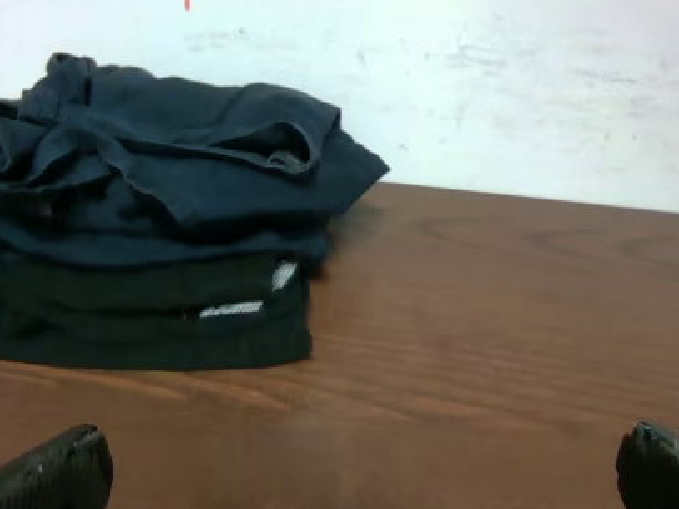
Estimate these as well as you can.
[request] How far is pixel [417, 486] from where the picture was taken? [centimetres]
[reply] About 28 centimetres.
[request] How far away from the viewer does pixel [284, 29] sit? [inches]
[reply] About 22 inches.
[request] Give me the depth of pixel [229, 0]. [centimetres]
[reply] About 54 centimetres.
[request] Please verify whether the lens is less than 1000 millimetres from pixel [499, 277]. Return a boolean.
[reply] True
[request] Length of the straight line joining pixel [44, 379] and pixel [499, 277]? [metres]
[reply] About 0.35 metres.
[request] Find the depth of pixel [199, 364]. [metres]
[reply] About 0.34 metres.
